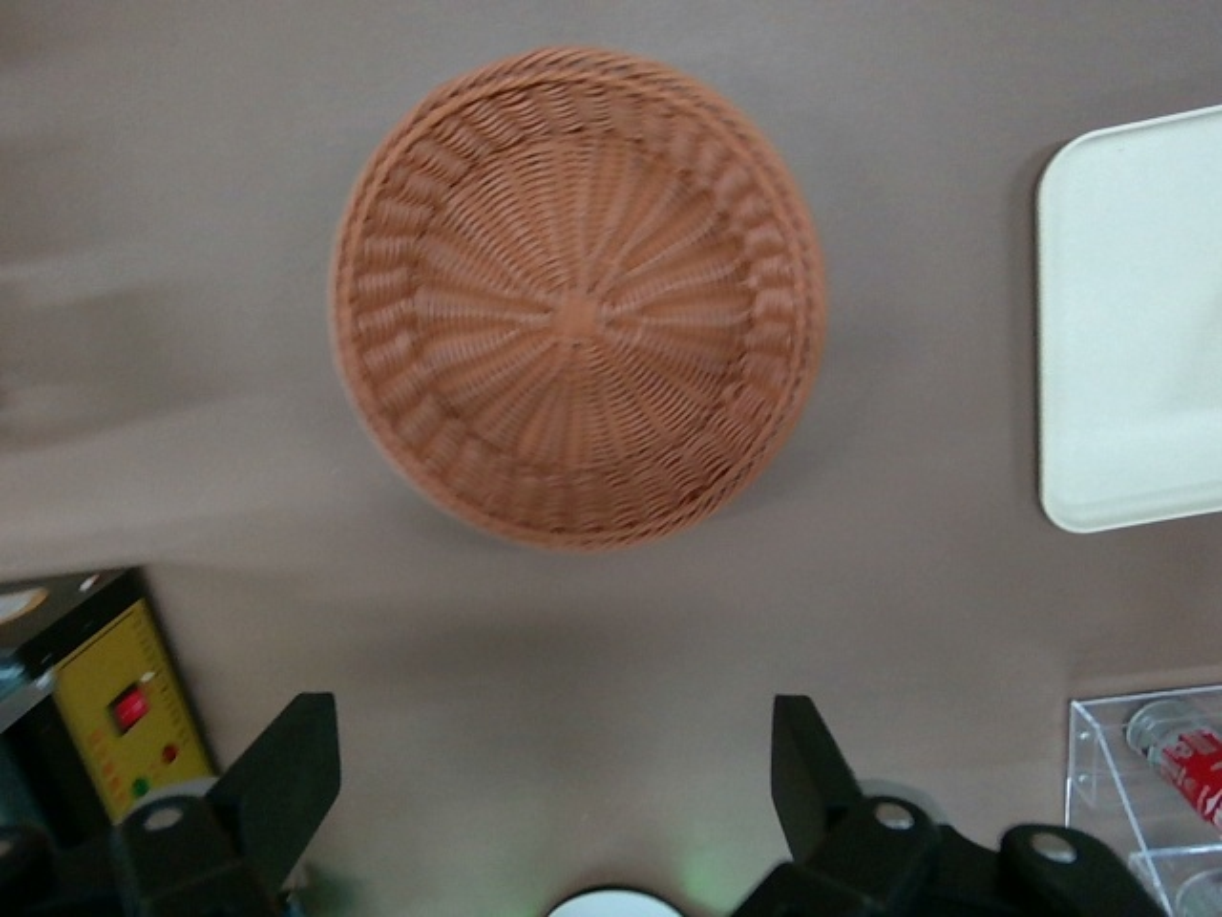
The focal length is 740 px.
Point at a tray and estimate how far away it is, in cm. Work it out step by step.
Location: (1137, 325)
Endpoints: (1128, 125), (1128, 526)
Size in the image = 526 - 125 = 401 px
Actual size ≈ 26.6 cm
Depth = focal length * actual size / size in the image = 740 * 26.6 / 401 = 49.1 cm
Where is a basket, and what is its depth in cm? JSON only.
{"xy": [579, 297], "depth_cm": 47.3}
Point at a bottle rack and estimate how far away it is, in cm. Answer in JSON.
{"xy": [1163, 774], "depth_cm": 54.8}
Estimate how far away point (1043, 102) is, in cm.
44.2
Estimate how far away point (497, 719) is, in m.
0.599
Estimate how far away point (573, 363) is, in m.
0.488
